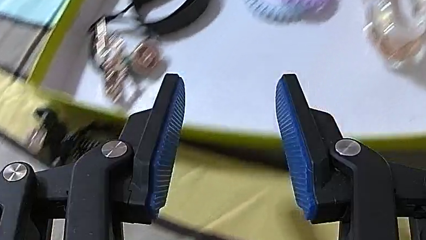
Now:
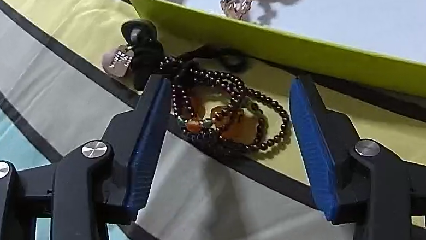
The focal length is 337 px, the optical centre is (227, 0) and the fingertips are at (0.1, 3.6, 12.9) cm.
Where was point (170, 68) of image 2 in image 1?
[67, 145]
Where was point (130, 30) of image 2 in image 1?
[41, 114]
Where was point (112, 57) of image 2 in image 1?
[30, 137]
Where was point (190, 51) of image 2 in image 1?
[82, 129]
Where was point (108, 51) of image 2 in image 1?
[29, 131]
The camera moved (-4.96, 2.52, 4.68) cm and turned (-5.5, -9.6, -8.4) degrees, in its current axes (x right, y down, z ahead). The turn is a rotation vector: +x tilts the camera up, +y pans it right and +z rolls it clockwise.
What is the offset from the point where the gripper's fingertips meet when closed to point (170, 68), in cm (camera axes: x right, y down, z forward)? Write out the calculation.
Match in image 1: (67, 145)
Lens distortion: too large to triangulate
Depth ≈ 15.5 cm
Right of the camera = (x − centre x) × depth / focal length = (170 − 227) × 15.5 / 337 = -2.6 cm
Down from the camera = (y − centre y) × depth / focal length = (68 − 0) × 15.5 / 337 = 3.1 cm
From the fingertips = (right, down, depth) − fingertips = (-2.6, 3.1, 15.5) − (0.1, 3.6, 12.9) = (-2.7, -0.5, 2.6) cm
If I closed now, would that point be between the fingertips? no
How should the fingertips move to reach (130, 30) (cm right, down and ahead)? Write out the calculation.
Match in image 1: (41, 114)
Lens distortion: too large to triangulate
Depth ≈ 16.9 cm
Right of the camera ≈ -5.0 cm
Down from the camera ≈ 1.6 cm
From the fingertips = (right, down, depth) − fingertips = (-5.0, 1.6, 16.9) − (0.1, 3.6, 12.9) = (-5.1, -2.0, 4.0) cm
If I closed now, would that point be between the fingertips? no
